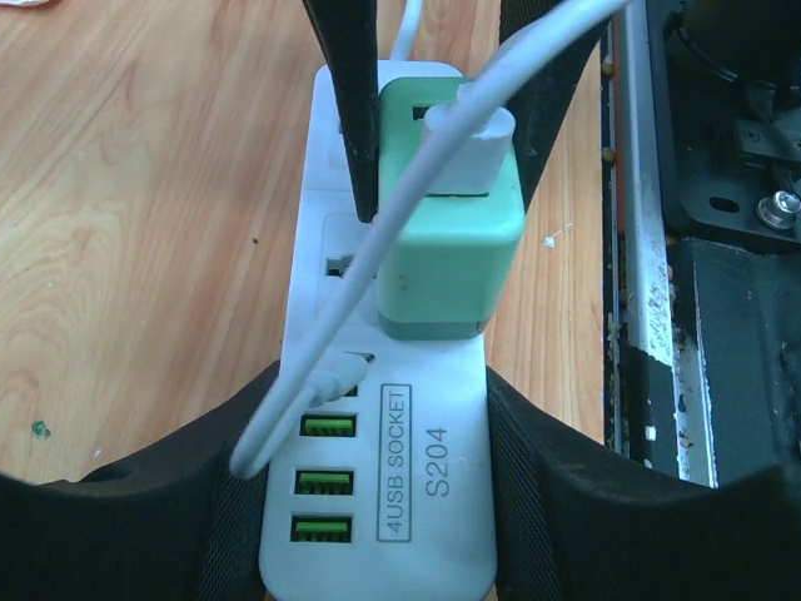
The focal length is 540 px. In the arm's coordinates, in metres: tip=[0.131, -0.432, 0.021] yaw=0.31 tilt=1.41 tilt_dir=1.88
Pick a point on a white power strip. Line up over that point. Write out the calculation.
White power strip: at (403, 535)
Where the gripper would land: (386, 373)
Offset right in the picture ≈ 0.004 m
Offset up in the picture ≈ -0.044 m
Picture right, in the arm's axes = (cos(yaw), sin(yaw)) = (cos(0.31), sin(0.31)) = (0.952, 0.305)
Picture up, in the arm's axes = (-sin(yaw), cos(yaw)) = (-0.305, 0.952)
Move = offset right × picture right + offset up × picture up = 0.004 × (0.952, 0.305) + (-0.044) × (-0.305, 0.952) = (0.017, -0.041) m
New position = tip + move = (0.131, -0.432) + (0.017, -0.041) = (0.148, -0.473) m
Length of the move = √(0.017² + (-0.041)²) = 0.044 m
Lined up to begin with (within 0.02 m)? 0.044 ≥ 0.02, so no
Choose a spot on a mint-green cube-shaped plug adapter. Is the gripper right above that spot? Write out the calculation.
Mint-green cube-shaped plug adapter: at (443, 272)
Where the gripper would land: (386, 373)
Offset right in the picture ≈ 0.008 m
Offset up in the picture ≈ -0.004 m
Picture right, in the arm's axes = (cos(yaw), sin(yaw)) = (cos(0.31), sin(0.31)) = (0.952, 0.305)
Picture up, in the arm's axes = (-sin(yaw), cos(yaw)) = (-0.305, 0.952)
Move = offset right × picture right + offset up × picture up = 0.008 × (0.952, 0.305) + (-0.004) × (-0.305, 0.952) = (0.009, -0.001) m
New position = tip + move = (0.131, -0.432) + (0.009, -0.001) = (0.140, -0.433) m
Length of the move = √(0.009² + (-0.001)²) = 0.009 m
Lined up (within 0.02 m)? 0.009 < 0.02, so yes
